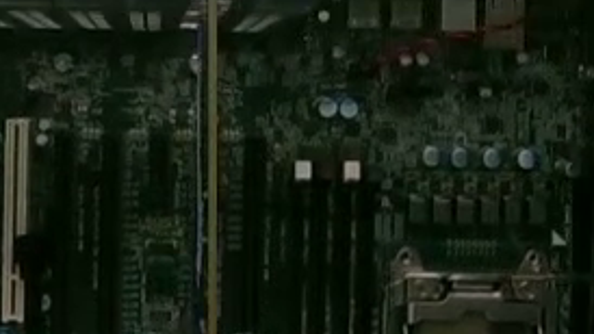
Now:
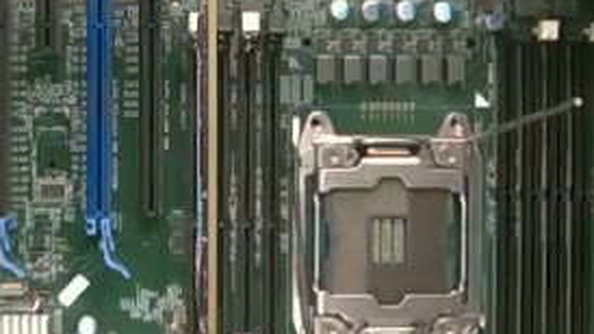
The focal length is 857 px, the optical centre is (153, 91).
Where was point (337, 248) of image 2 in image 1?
out of view
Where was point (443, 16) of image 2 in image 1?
[526, 163]
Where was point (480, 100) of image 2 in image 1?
[556, 239]
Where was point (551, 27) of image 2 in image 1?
out of view
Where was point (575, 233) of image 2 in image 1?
out of view
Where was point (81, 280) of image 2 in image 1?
out of view
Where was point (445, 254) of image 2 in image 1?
out of view
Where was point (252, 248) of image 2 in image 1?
out of view
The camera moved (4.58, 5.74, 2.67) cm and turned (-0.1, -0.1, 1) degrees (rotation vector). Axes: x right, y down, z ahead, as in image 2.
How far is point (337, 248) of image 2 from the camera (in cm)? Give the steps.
In image 1: out of view, so can't triangulate
Depth by eye ≈ 34.2 cm
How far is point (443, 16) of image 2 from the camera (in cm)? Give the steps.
In image 1: (526, 163)
Lens distortion: small
With the camera's turn undone = (526, 163) rotated by (0.1, 0.1, -1) degrees = (529, 155)
Disparity in y = 155 - 16 = 139 px
Pixels from centre = 155 - 91 = 64 px
Depth = (focal length · move down - pixels from centre · move ahead) / disparity = (857 · 5.74 - 64 · 2.67) / 139 = (4919.18 - 170.88) / 139 = 4748.3 / 139 = 34.2 cm
